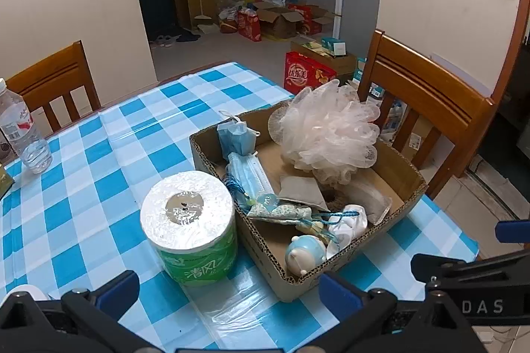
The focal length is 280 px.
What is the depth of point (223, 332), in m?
0.299
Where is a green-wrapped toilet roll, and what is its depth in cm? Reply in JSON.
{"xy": [188, 211], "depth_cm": 28.1}
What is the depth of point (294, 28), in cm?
277.9
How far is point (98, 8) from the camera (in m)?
1.413
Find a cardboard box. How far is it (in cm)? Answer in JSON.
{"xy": [392, 175], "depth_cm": 37.8}
